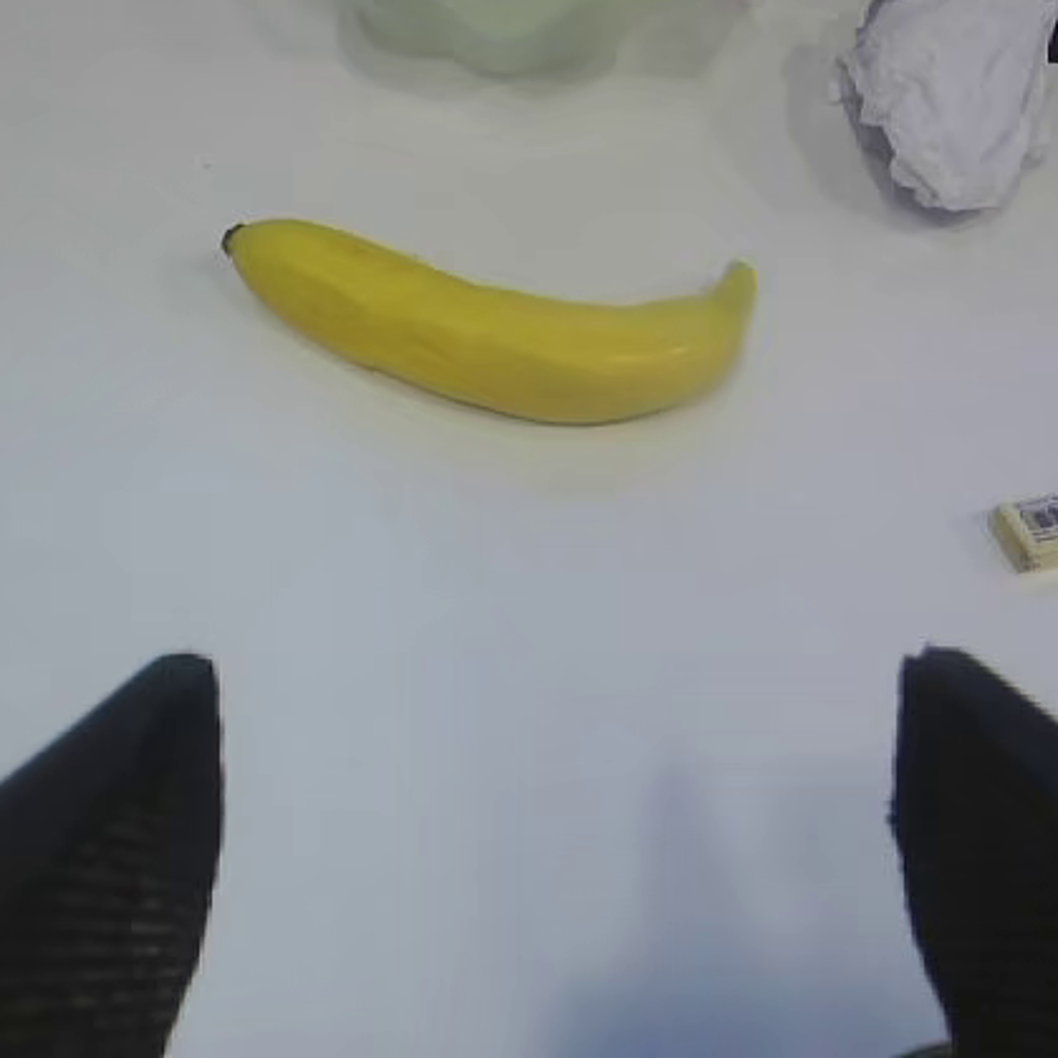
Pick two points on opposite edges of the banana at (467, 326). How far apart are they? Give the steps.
True size ~ 16.8 cm
Opposite edges: (267, 307), (737, 352)
Size in the image = sqrt((737 - 267)**2 + (352 - 307)**2) = 472 px
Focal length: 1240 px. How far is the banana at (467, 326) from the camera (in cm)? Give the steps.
Depth = focal length * true size / size in the image = 1240 * 16.8 / 472 = 44.1 cm
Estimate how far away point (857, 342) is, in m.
0.474
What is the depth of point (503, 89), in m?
0.556
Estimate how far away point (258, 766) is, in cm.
35.1
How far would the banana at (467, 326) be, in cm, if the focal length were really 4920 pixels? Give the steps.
Depth = focal length * true size / size in the image = 4920 * 16.8 / 472 = 175.1 cm
